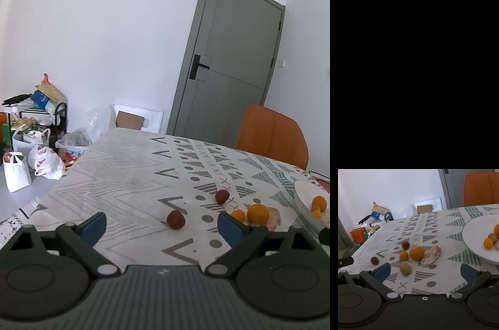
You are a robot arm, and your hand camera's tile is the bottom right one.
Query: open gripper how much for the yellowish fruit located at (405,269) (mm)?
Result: 29 mm
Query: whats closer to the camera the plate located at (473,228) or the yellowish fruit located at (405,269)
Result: The yellowish fruit
